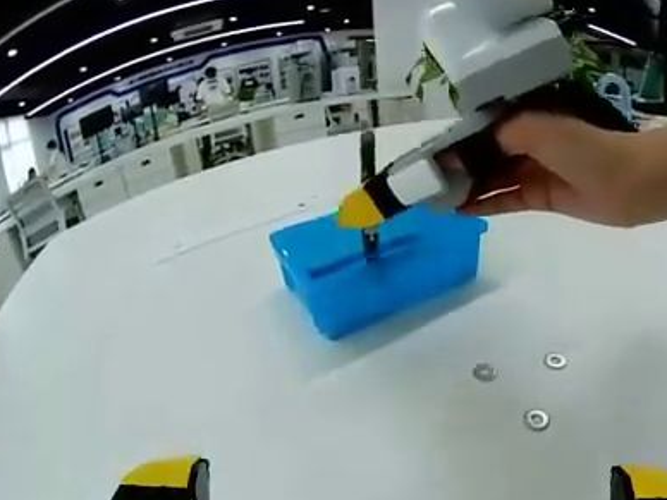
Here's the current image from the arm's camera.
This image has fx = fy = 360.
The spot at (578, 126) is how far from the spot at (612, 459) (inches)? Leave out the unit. 7.3
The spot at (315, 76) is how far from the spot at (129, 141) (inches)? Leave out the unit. 119.2
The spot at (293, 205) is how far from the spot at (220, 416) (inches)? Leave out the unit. 15.1
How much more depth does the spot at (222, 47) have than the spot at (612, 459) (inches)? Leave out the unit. 165.9
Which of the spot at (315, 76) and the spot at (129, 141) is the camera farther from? spot at (129, 141)
